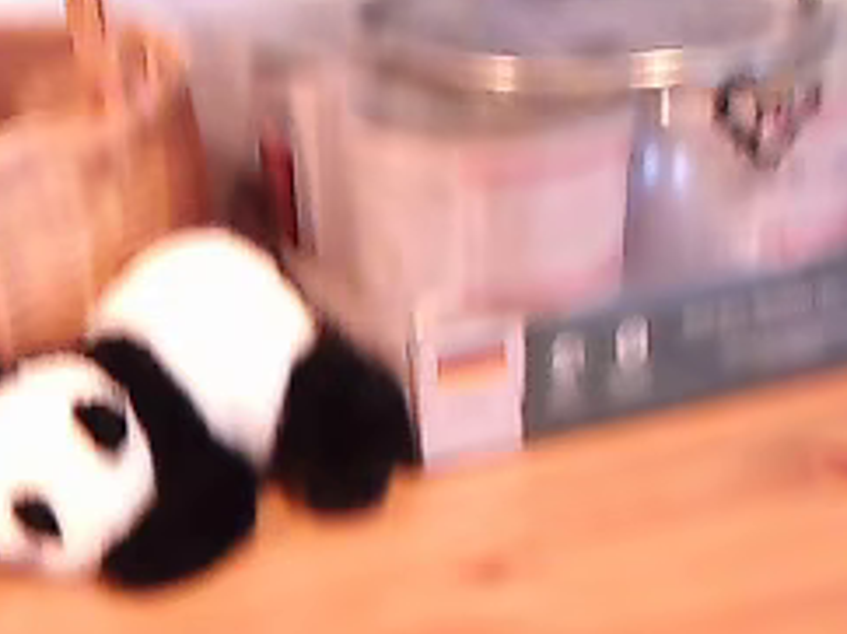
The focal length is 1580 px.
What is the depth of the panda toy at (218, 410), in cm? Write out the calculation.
Actual span ≈ 14.0 cm
Edges: (20, 566), (328, 324)
Span in pixels = sqrt((328 - 20)^2 + (566 - 324)^2) = 392 px
Depth = focal length * actual span / span in pixels = 1580 * 14.0 / 392 = 56.4 cm
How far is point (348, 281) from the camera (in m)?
0.58
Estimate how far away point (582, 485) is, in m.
0.56
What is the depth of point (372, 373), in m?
0.56
